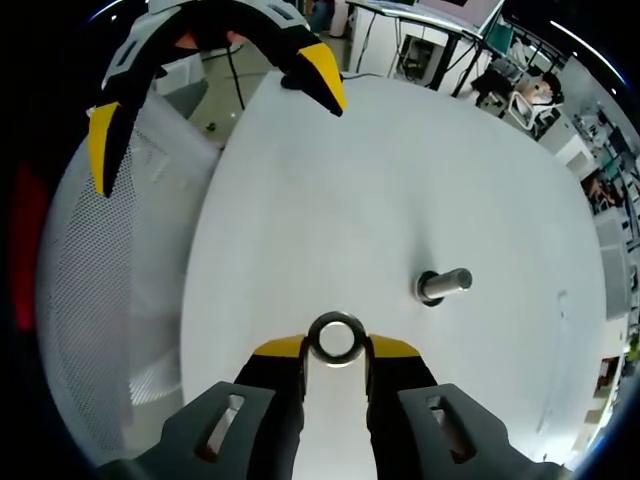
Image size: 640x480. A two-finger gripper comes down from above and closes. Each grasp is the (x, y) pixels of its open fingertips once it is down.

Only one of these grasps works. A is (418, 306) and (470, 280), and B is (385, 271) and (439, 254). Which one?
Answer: A

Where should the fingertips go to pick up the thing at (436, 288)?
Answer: [[436, 254], [449, 316]]

